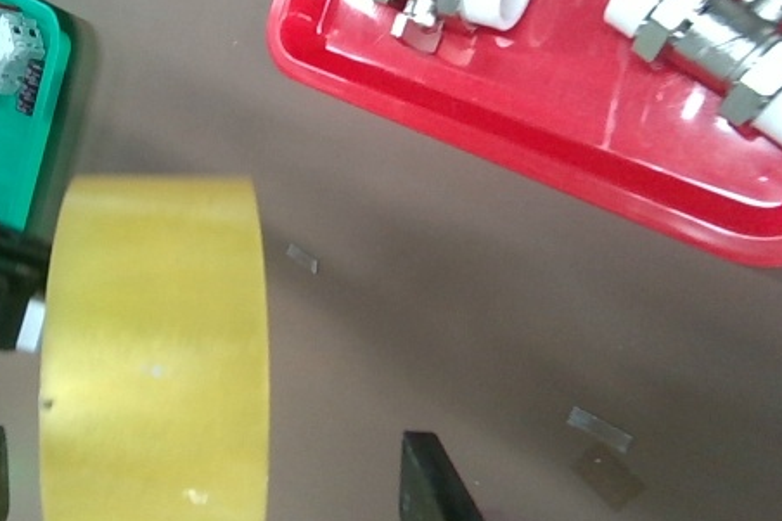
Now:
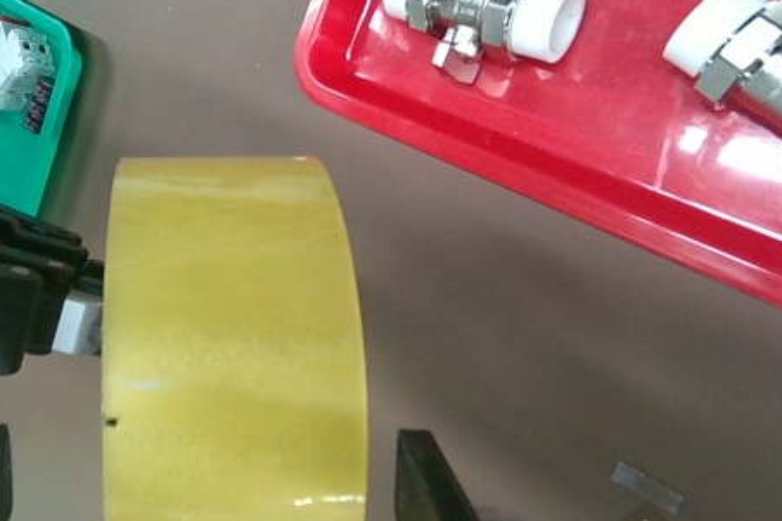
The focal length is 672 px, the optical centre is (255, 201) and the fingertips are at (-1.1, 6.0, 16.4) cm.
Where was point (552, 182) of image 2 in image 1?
[511, 146]
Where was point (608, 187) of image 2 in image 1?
[562, 149]
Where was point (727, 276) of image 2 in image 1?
[668, 228]
